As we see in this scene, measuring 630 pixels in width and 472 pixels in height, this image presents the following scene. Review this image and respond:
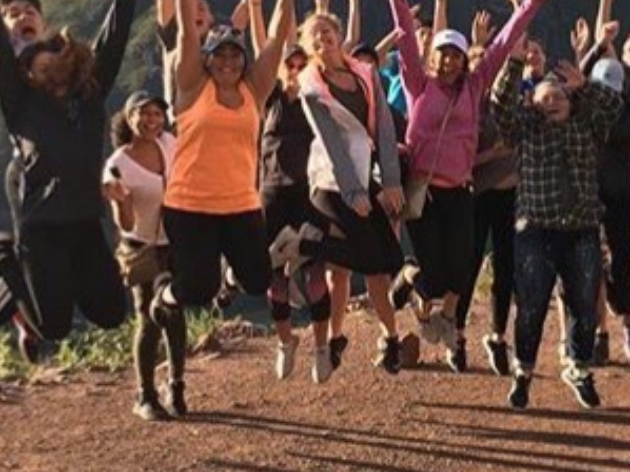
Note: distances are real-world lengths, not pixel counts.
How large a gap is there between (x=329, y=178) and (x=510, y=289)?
207 centimetres

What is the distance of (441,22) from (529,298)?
103 inches

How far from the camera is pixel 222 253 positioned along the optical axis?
25.7 feet

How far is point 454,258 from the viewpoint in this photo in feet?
28.5

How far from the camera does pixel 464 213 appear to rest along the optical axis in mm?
8613

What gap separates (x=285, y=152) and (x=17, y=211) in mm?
2184

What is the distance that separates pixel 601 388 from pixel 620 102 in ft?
8.93

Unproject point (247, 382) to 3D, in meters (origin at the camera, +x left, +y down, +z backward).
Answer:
(0.59, 1.30, -9.94)

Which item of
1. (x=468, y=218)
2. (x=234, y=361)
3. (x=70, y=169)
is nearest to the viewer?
(x=70, y=169)

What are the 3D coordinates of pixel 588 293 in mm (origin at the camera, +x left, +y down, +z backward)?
(-2117, 447, -8329)

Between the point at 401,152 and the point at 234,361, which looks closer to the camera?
the point at 401,152

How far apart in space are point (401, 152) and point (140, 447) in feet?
9.69

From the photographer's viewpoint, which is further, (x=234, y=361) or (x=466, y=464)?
(x=234, y=361)

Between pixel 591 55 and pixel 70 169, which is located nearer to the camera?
pixel 70 169

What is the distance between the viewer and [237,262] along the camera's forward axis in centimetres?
779

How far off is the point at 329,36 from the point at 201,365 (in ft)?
12.5

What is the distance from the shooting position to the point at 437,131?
27.6 ft

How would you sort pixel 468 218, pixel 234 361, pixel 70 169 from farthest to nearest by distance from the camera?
pixel 234 361
pixel 468 218
pixel 70 169

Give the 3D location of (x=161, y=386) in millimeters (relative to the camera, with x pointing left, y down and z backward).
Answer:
(1347, 1333, -9948)

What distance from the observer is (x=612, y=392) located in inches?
377

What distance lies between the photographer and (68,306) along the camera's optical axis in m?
7.55

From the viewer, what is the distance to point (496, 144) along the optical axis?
29.2 feet

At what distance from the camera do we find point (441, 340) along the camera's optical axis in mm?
9259
